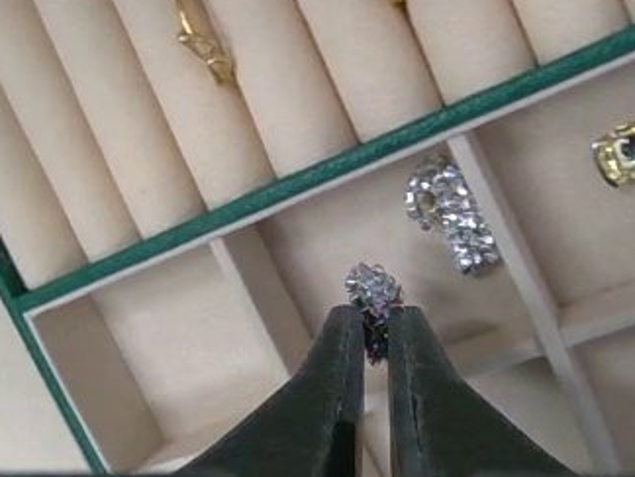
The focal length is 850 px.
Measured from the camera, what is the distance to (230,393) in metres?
0.184

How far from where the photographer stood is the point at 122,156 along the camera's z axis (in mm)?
162

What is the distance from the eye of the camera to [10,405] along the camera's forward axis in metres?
0.209

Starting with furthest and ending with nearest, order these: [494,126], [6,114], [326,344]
[6,114] > [494,126] > [326,344]

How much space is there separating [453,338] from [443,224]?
0.077 ft

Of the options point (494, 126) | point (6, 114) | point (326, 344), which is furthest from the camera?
point (6, 114)

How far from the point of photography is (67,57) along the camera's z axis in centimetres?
16.1

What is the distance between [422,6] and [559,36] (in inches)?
0.88

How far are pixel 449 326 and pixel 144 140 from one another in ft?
0.220

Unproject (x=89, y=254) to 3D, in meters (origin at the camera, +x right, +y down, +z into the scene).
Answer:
(-0.044, 0.003, 0.171)

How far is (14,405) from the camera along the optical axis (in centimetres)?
20.9

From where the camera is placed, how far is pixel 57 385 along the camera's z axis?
0.587 ft

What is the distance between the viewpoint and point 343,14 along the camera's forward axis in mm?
140

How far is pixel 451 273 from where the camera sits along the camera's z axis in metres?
0.160

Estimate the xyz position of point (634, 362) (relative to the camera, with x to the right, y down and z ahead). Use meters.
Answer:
(0.058, 0.023, 0.151)

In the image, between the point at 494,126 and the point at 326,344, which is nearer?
the point at 326,344

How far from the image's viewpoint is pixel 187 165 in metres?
0.160

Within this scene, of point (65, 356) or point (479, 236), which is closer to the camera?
point (479, 236)

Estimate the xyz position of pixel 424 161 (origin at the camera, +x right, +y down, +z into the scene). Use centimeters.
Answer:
(1.9, -1.4, 15.1)

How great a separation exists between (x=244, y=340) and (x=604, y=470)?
0.250ft

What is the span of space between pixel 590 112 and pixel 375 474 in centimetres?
7.4
